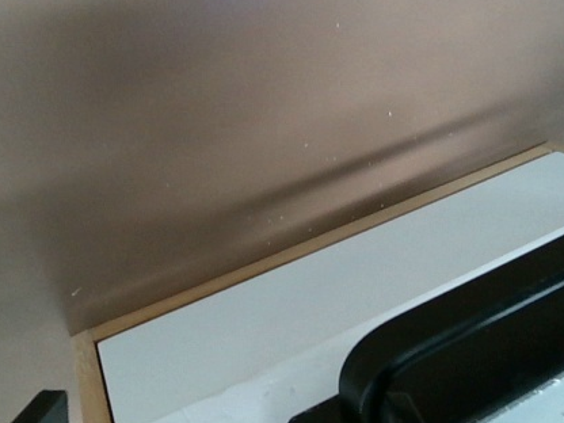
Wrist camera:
- Work out how far the handle at column 498, row 321 is from the spot at column 368, row 319.
1: 268 mm 2: 106 mm 3: 168 mm
- 2
- please estimate depth for the handle at column 498, row 321
1: 169 mm 2: 84 mm
- 1
- Give the depth of the spot at column 336, row 199 relative to the camera.
1: 322 mm 2: 156 mm
- 1
- What is the range offset of the spot at column 456, row 170 behind the spot at column 84, row 411?
1: 218 mm 2: 111 mm
- 2
- depth of the spot at column 113, row 331
1: 1325 mm 2: 615 mm 3: 285 mm
- 3
- From this vantage point, how far off is the spot at column 368, row 319?
1: 270 mm 2: 56 mm 3: 123 mm
- 1
